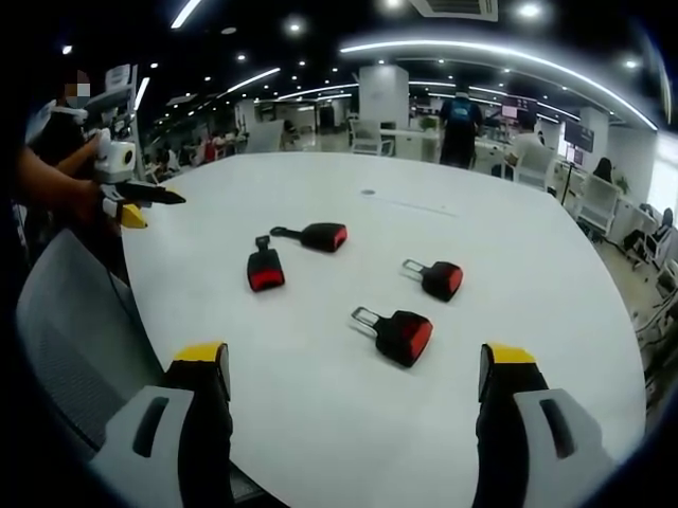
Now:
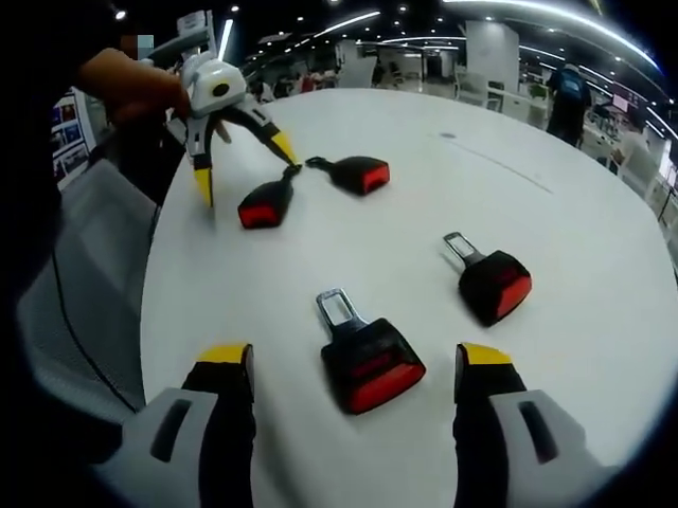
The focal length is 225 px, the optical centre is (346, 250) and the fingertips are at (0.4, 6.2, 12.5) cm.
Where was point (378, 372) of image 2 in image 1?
[415, 330]
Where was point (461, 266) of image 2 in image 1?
[419, 277]
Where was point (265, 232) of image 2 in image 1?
[274, 290]
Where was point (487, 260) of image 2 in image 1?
[433, 268]
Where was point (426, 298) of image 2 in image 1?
[408, 299]
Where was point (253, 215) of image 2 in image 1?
[262, 279]
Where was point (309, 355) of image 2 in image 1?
[368, 350]
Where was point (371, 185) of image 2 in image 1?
[337, 243]
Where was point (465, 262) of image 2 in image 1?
[421, 274]
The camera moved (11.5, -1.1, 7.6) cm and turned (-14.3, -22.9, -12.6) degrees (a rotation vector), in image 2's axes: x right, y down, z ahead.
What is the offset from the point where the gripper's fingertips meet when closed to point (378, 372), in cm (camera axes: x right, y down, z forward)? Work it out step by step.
In image 1: (415, 330)
Lens distortion: large, but it mostly cancels out here
Without the rotation = (415, 330) rotated by (14.3, 22.9, 12.6) degrees = (506, 306)
Shift in x = 506 − 378 = 128 px
Pixels from centre = 506 − 346 = 160 px
Depth = (focal length × move right − pixels from centre × move ahead) ÷ shift = (225 × 11.5 − 160 × 7.6) ÷ 128 = (2587.5 − 1216) ÷ 128 = 1371.5 ÷ 128 = 10.7 cm
Right of the camera ≈ 1.7 cm
Down from the camera ≈ 6.6 cm
From the fingertips = (right, down, depth) − fingertips = (1.7, 6.6, 10.7) − (0.4, 6.2, 12.5) = (1.3, 0.4, -1.8) cm
Between the fingers? yes
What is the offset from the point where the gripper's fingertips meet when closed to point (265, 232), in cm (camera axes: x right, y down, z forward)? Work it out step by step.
In image 1: (274, 290)
Lens distortion: small
Without the rotation = (274, 290) rotated by (14.3, 22.9, 12.6) degrees = (366, 226)
Shift in x = 366 − 265 = 101 px
Pixels from centre = 366 − 346 = 20 px
Depth = (focal length × move right − pixels from centre × move ahead) ÷ shift = (225 × 11.5 − 20 × 7.6) ÷ 101 = (2587.5 − 152) ÷ 101 = 2435.5 ÷ 101 = 24.1 cm
Right of the camera ≈ -9.1 cm
Down from the camera ≈ -2.0 cm
From the fingertips = (right, down, depth) − fingertips = (-9.1, -2.0, 24.1) − (0.4, 6.2, 12.5) = (-9.5, -8.2, 11.6) cm
Between the fingers? no
